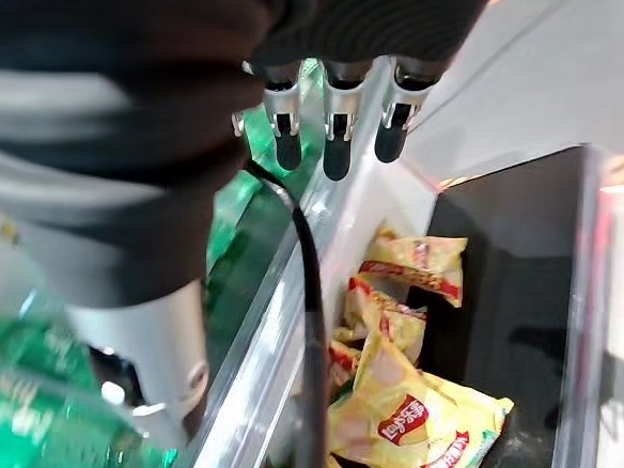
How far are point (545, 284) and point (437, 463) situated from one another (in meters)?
0.250

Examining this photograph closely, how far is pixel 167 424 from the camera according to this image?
78 millimetres

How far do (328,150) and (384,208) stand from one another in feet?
1.466

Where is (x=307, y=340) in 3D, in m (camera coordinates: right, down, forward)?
(-0.001, 0.028, 0.087)

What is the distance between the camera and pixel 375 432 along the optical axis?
0.381 m

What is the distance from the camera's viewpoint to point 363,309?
0.458 m

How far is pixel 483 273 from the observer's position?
1.710 feet

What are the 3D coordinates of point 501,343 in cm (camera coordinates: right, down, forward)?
(24.2, 14.1, 44.9)

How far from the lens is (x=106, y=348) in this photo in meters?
0.063

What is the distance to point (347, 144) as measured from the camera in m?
0.194

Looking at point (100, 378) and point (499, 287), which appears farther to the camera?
point (499, 287)

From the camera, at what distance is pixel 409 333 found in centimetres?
50.2

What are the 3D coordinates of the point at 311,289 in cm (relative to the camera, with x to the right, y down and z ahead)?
(0.0, 1.7, 10.6)

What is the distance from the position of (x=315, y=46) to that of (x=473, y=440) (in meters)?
0.442

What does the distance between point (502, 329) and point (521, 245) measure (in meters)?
0.123

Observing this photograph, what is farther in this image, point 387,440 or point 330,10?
point 387,440

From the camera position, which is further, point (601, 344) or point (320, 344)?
point (601, 344)

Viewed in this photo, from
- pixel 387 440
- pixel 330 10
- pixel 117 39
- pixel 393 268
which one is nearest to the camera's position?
pixel 117 39

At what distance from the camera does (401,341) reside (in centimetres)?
48.7

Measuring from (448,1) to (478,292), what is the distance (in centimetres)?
51.0

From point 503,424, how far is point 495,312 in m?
0.141

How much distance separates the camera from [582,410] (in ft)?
1.173

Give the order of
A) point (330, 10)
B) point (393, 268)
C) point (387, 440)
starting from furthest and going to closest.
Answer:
point (393, 268) → point (387, 440) → point (330, 10)
